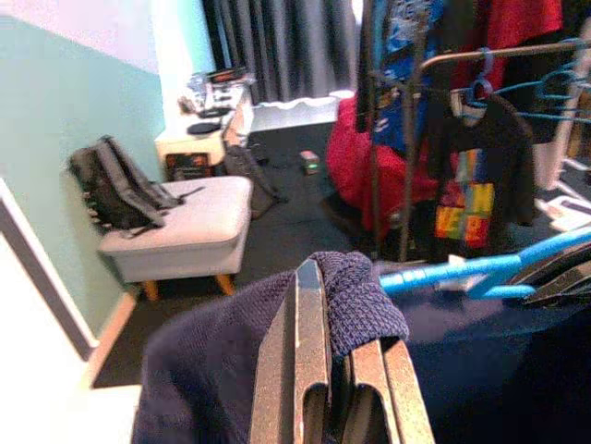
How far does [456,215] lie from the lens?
1023mm

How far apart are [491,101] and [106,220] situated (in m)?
1.171

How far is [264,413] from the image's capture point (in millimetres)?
66

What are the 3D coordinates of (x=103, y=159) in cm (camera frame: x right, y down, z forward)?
(-61.7, -20.2, 119.2)

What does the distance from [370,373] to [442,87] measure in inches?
35.58

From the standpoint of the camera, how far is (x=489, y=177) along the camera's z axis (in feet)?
2.948

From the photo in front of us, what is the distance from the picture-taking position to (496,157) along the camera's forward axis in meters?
0.865

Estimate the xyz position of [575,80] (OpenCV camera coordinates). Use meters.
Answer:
(0.624, -0.319, 0.839)

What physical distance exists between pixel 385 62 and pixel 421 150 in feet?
0.866

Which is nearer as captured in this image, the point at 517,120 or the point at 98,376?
the point at 517,120

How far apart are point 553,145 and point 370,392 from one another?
3.513ft

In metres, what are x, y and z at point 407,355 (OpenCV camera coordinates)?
(0.022, 0.026, 0.074)

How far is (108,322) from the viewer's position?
4.123 feet

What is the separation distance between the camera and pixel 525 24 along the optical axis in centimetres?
77.9

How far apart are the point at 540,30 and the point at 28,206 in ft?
4.213

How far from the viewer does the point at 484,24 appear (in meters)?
0.835

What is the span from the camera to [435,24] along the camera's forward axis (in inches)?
32.61

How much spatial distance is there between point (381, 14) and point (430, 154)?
0.413 m

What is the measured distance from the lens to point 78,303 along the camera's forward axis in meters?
1.128
